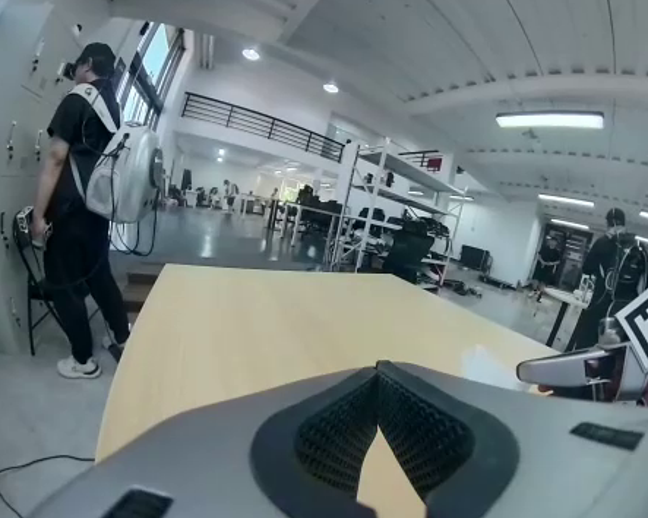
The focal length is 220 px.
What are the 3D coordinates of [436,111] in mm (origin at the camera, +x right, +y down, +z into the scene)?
(1405, -1986, 2352)

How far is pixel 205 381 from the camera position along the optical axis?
11.31 inches

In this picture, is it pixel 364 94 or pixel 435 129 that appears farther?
pixel 435 129

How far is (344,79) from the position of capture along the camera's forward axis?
2165 mm

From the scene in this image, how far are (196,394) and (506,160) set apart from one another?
185.19 inches

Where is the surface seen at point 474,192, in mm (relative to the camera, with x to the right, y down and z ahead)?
(3875, -1799, 4787)

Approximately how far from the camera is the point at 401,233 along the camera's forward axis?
2452 millimetres

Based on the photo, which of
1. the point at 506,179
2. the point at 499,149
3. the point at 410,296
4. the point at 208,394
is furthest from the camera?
the point at 506,179

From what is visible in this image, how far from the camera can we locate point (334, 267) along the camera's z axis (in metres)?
2.899

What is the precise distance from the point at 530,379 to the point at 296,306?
527mm

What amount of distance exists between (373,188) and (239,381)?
2.358 metres

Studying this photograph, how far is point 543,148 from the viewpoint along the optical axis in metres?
2.104

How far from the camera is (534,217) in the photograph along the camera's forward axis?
3.767 metres

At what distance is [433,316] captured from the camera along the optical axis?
66.7 cm

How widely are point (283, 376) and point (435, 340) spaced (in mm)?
402

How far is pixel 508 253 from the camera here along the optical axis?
4257 millimetres

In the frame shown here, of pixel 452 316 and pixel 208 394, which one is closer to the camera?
pixel 208 394

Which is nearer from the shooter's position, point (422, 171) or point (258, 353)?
point (258, 353)

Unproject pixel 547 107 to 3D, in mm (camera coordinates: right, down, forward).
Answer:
(2324, -1718, 1343)

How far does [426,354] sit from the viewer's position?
0.446 metres

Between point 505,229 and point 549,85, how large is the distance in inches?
166.37

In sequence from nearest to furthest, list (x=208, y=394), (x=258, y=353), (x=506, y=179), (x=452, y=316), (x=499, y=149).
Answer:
(x=208, y=394) < (x=258, y=353) < (x=452, y=316) < (x=499, y=149) < (x=506, y=179)

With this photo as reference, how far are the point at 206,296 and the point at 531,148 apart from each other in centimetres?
427.2
